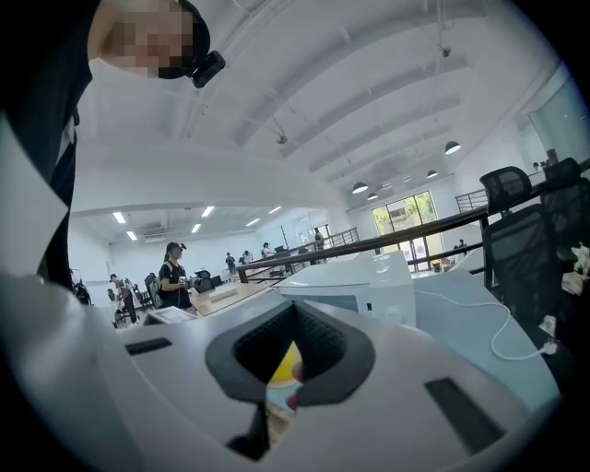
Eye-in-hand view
[request] How far is the spot at column 190, row 176 from me, looking through this camera, in feet? Number only.
[reply] 6.7
[request] Would you say the spot at column 202, row 196 lies more than 3 feet from where the camera is?
[reply] yes
[request] Measure the spot at column 189, row 166 to the spot at column 202, row 196, straight line. Measure in feet. Number only.
[reply] 2.2
[request] Distance of the spot at column 225, row 183 from the lens, in feet? Number only.
[reply] 8.3
[request] Estimate depth: the spot at column 236, row 164. Measure in feet. Number only.
[reply] 9.2
